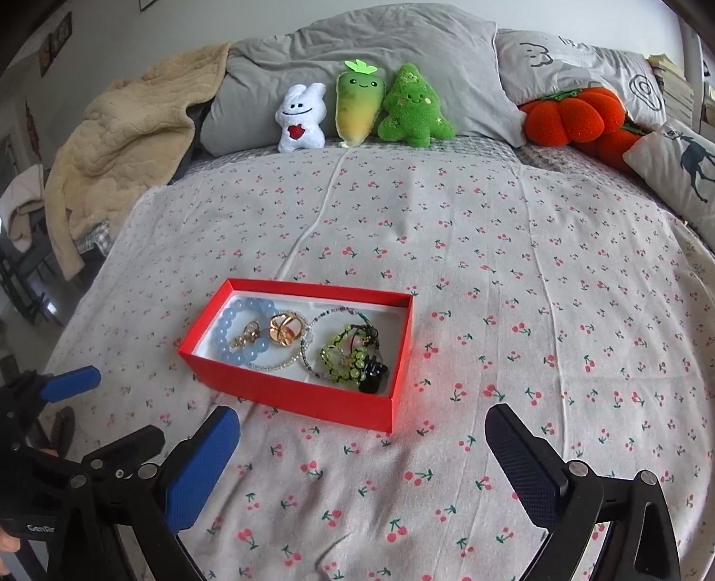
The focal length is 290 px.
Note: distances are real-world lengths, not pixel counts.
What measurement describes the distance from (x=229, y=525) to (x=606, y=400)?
1.069ft

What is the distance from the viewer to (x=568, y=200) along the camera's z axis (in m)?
0.363

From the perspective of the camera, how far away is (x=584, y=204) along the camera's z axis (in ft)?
1.137

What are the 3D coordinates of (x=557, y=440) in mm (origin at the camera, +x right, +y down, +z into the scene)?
(153, 109, 164)

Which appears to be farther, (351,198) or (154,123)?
(154,123)

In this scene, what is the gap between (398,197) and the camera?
397mm

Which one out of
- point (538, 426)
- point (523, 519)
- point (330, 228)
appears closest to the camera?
point (523, 519)

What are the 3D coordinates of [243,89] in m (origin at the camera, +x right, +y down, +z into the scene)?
(-0.317, -0.572, 0.637)

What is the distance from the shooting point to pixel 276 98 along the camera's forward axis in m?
0.622

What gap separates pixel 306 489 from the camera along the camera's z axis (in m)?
0.172

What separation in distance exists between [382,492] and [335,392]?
0.263 feet

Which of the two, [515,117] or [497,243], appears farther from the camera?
[515,117]

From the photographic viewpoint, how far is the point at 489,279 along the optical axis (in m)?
0.287

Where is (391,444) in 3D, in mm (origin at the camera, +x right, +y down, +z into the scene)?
(25, 110, 190)

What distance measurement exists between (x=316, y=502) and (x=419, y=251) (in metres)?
0.270

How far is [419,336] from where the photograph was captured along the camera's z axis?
0.259 m

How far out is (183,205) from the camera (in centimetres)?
51.9

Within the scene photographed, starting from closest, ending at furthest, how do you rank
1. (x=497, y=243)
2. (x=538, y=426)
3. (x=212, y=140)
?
1. (x=538, y=426)
2. (x=497, y=243)
3. (x=212, y=140)

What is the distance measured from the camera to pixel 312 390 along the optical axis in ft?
0.587

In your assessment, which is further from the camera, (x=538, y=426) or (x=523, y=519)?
(x=538, y=426)

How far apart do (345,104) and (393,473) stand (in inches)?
25.84

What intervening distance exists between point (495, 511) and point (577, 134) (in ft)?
2.557

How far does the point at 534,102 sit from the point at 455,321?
768 mm
